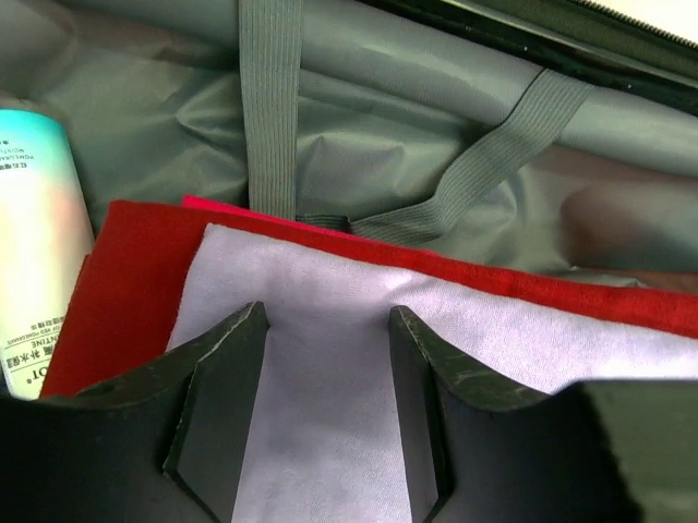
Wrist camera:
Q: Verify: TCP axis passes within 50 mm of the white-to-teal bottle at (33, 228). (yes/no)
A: No.
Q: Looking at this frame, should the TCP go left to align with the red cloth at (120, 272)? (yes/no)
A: Yes.
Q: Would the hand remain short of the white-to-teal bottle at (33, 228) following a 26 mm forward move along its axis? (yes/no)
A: Yes.
